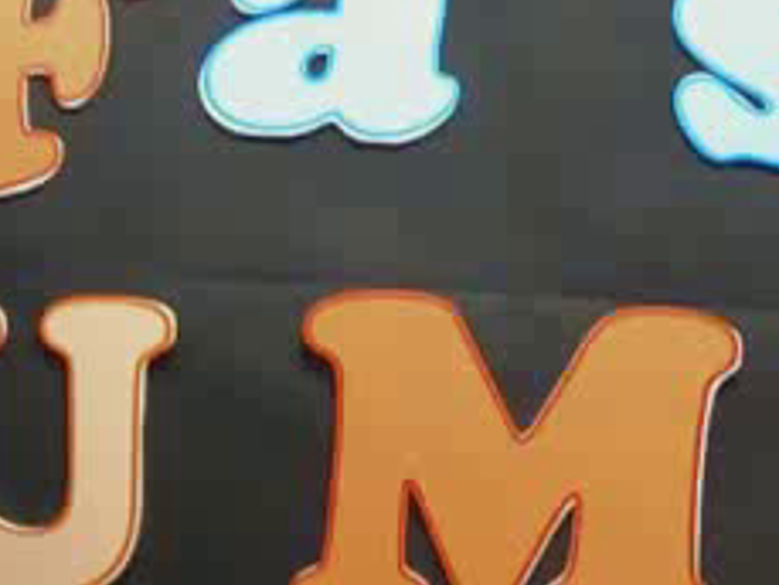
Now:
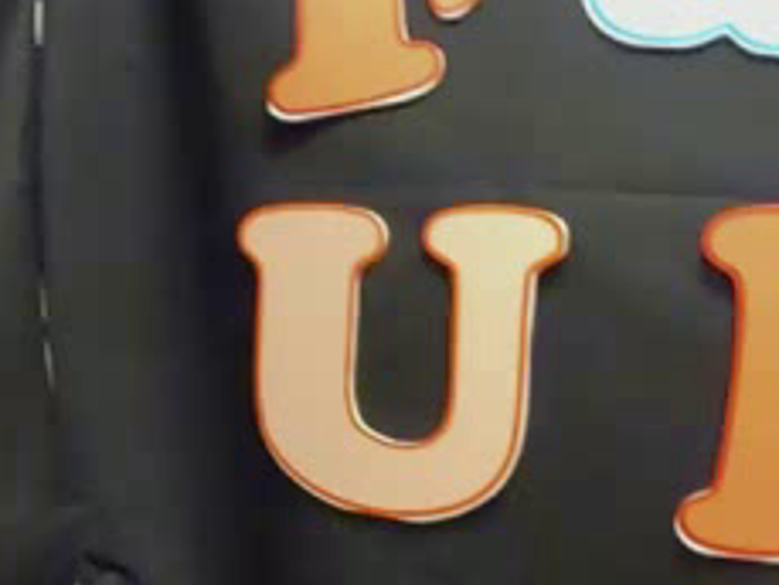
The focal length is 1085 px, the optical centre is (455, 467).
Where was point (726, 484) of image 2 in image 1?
[334, 559]
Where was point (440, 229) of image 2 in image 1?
[56, 320]
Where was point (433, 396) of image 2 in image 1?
[54, 482]
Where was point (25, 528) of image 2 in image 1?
out of view
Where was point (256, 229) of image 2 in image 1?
out of view
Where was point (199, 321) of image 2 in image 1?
out of view
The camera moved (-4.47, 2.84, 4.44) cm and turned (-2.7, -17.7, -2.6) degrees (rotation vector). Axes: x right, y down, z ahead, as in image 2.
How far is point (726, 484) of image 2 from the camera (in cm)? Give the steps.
Match in image 1: (334, 559)
Lens distortion: too large to triangulate
Depth by eye ≈ 84.6 cm
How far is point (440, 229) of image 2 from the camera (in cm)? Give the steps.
Match in image 1: (56, 320)
Lens distortion: too large to triangulate
Depth by eye ≈ 92.8 cm
